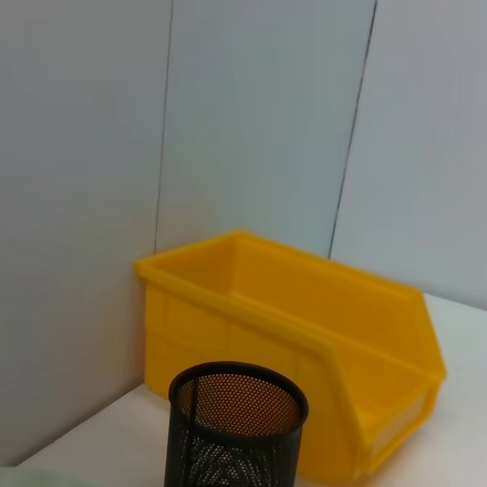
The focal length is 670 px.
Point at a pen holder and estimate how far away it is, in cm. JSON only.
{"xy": [235, 454], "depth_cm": 36.9}
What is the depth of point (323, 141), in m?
0.803
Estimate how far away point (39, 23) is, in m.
0.403
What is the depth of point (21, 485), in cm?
39.0
